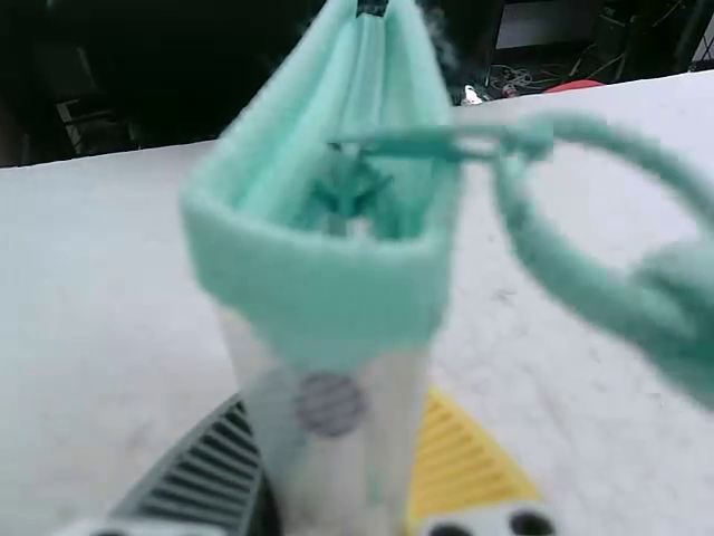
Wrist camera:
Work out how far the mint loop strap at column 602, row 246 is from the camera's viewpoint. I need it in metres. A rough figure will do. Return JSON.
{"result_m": 0.34}
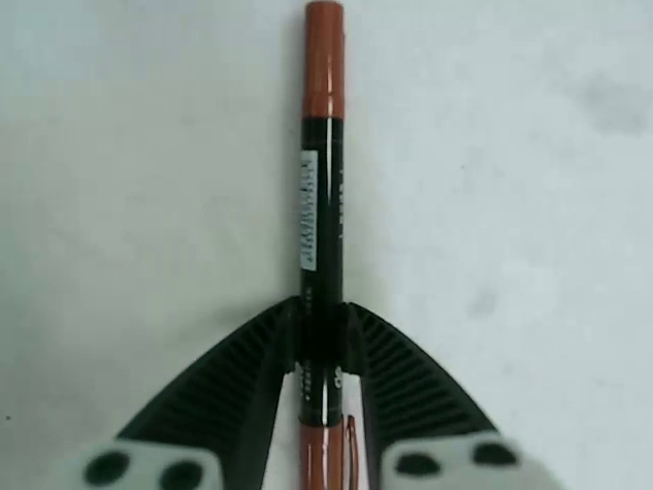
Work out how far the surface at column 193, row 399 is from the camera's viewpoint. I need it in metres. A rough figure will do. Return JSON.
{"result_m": 0.09}
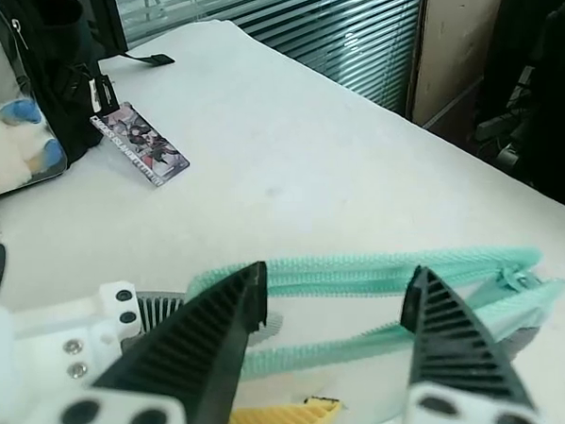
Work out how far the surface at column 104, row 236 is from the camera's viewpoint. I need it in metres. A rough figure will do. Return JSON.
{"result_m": 0.41}
